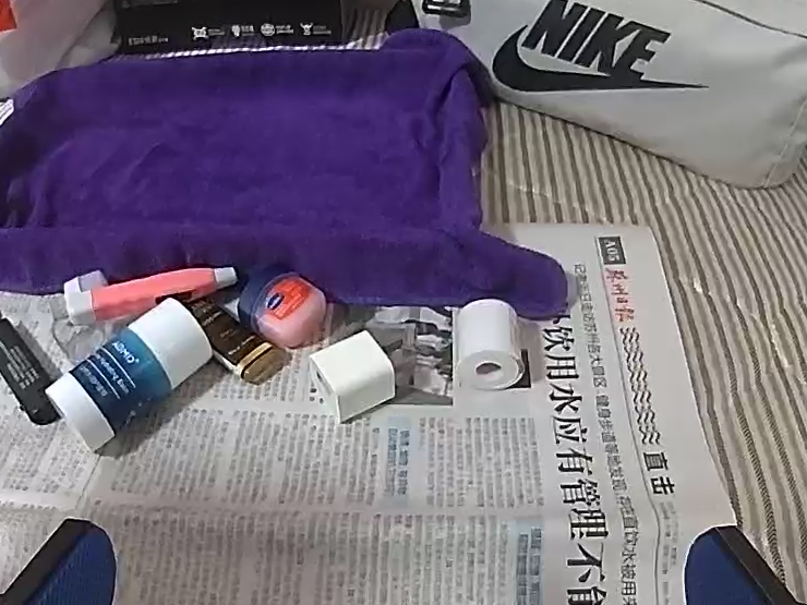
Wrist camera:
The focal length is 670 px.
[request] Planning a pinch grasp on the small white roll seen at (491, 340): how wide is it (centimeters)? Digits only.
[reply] 3.0
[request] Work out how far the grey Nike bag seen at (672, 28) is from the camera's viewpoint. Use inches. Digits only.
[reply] 14.2
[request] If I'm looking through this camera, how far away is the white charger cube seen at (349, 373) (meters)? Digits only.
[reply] 0.281
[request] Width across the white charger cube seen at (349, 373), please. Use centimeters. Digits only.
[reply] 3.2
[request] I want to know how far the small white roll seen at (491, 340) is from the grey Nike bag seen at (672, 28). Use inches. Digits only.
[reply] 9.5
